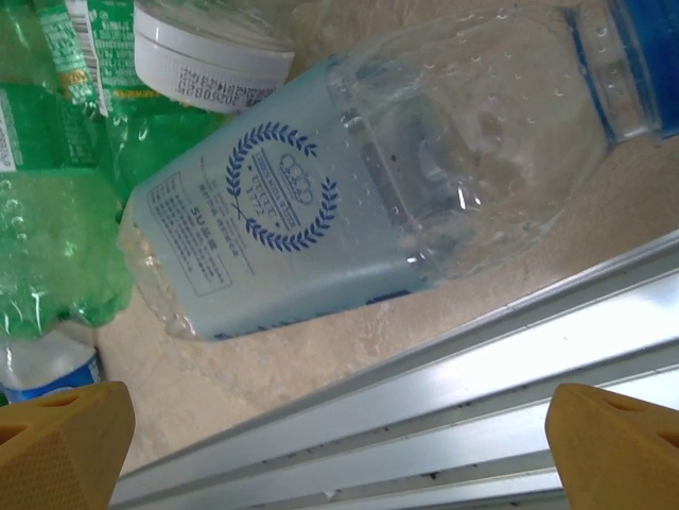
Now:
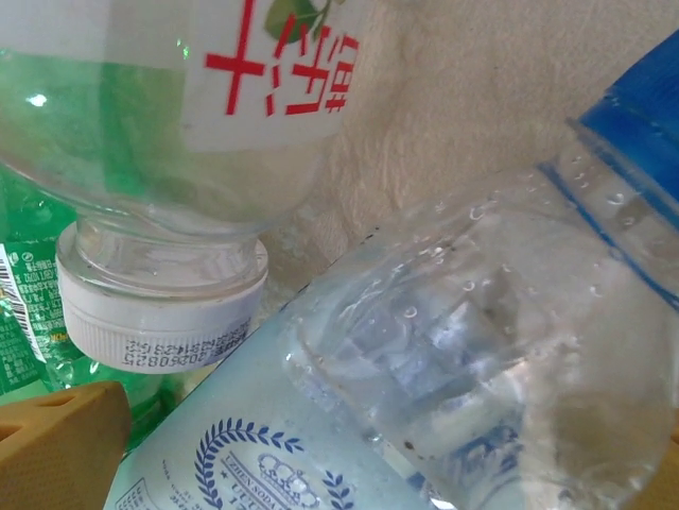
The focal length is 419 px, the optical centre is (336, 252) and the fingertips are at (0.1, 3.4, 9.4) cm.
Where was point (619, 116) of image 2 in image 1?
out of view
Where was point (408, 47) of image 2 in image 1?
out of view
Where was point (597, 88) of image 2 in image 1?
out of view
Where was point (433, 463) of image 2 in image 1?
[404, 177]
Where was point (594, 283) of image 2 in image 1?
[559, 86]
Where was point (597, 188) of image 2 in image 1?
[593, 22]
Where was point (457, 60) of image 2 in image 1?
out of view
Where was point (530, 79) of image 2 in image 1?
out of view
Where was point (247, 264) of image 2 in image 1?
[283, 38]
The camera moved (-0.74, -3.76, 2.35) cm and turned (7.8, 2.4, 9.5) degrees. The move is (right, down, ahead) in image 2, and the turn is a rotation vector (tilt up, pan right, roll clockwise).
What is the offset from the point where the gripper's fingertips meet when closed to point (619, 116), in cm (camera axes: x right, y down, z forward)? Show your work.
In image 1: out of view, so can't triangulate
Estimated depth: about 7.7 cm
Right of the camera = (x - centre x) * depth / focal length = (619 - 336) * 7.7 / 419 = 5.2 cm
Down from the camera = (y - centre y) * depth / focal length = (116 - 252) * 7.7 / 419 = -2.5 cm
Offset = (right, down, depth) - fingertips = (5.2, -2.5, 7.7) - (0.1, 3.4, 9.4) = (5.1, -5.9, -1.7) cm
Between the fingers? no
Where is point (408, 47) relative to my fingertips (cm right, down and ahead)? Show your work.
In image 1: out of view, so can't triangulate
Estimated depth: about 9.0 cm
Right of the camera = (x - centre x) * depth / focal length = (408 - 336) * 9.0 / 419 = 1.5 cm
Down from the camera = (y - centre y) * depth / focal length = (47 - 252) * 9.0 / 419 = -4.4 cm
Offset = (right, down, depth) - fingertips = (1.5, -4.4, 9.0) - (0.1, 3.4, 9.4) = (1.4, -7.8, -0.4) cm
Between the fingers? no
